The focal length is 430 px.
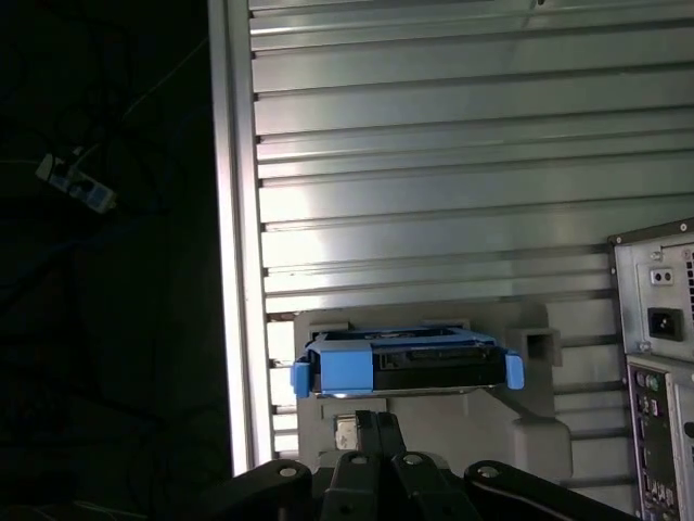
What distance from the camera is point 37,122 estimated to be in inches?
48.02

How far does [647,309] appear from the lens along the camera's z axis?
1.127 ft

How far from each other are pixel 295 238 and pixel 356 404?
15.0 cm

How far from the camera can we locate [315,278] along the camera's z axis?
376mm

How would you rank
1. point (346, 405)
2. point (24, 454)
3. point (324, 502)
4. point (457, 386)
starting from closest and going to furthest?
1. point (324, 502)
2. point (457, 386)
3. point (346, 405)
4. point (24, 454)

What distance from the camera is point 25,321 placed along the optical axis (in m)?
1.18

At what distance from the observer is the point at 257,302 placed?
1.229 ft

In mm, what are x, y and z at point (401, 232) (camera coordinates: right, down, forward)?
(48, -29, 378)

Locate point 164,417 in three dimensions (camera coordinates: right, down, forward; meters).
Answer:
(-0.505, 0.418, 1.177)

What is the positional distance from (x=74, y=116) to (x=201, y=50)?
41.2cm

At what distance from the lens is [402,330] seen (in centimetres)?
34.5

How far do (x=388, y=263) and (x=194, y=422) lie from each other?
1.02 metres

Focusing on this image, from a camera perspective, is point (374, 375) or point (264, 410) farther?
point (264, 410)

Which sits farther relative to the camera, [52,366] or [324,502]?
[52,366]

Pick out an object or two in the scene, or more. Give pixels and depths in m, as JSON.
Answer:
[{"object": "disk", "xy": [407, 364], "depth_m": 0.217}, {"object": "grey holder", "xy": [542, 434], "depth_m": 0.223}]

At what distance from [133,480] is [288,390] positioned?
1081 millimetres

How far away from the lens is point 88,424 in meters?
1.18

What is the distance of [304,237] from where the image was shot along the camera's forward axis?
1.240ft
